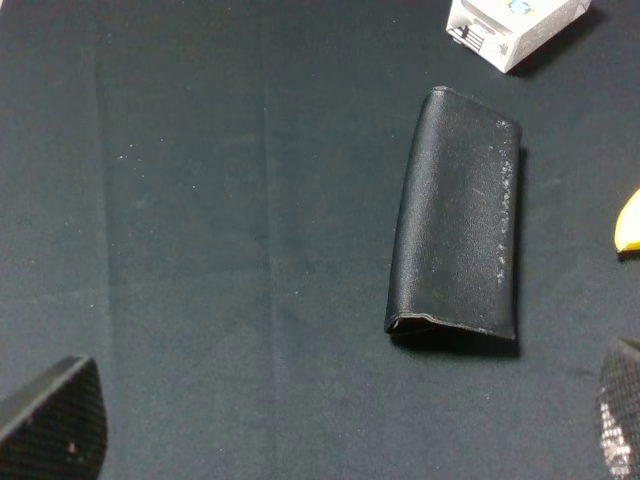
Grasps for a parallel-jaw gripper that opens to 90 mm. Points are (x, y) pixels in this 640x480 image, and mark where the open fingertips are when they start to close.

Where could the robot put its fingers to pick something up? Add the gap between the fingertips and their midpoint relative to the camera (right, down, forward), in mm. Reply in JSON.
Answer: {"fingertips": [[385, 212], [523, 233]], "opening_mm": 90, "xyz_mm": [84, -13, 400]}

